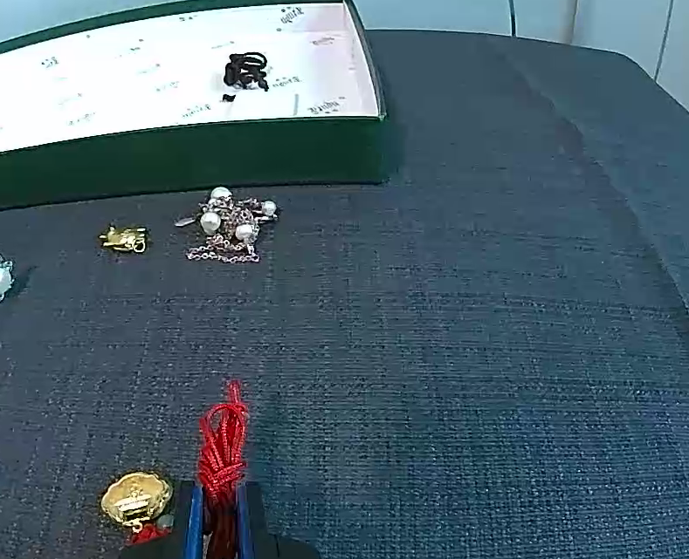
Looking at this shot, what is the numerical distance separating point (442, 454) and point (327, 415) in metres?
0.037

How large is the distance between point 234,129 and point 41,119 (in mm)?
181

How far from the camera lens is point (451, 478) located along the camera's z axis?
148 mm

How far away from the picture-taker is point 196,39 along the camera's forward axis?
0.379 metres

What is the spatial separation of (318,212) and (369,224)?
0.023m

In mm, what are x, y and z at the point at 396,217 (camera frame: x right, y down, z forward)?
(23, -27, 229)

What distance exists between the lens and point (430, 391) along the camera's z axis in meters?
0.170

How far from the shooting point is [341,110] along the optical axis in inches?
11.51

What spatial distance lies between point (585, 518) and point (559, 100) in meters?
0.272

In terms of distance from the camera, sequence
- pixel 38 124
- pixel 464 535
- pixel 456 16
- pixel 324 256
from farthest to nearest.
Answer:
pixel 456 16
pixel 38 124
pixel 324 256
pixel 464 535

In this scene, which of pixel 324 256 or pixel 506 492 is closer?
pixel 506 492

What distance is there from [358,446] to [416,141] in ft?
0.568

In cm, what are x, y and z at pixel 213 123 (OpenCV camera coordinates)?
(-5.2, -6.7, 21.6)

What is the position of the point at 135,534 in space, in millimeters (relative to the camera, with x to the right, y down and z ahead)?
(-56, 71, 129)

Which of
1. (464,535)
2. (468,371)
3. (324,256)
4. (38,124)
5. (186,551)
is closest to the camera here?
(186,551)

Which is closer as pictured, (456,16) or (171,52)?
(171,52)

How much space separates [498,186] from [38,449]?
0.224 meters

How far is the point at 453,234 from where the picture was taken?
0.223 metres

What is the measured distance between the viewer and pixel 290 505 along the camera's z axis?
0.140m

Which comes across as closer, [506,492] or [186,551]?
[186,551]

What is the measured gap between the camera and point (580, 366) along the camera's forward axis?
0.586 feet

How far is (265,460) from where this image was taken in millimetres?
149

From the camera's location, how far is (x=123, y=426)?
0.155 m
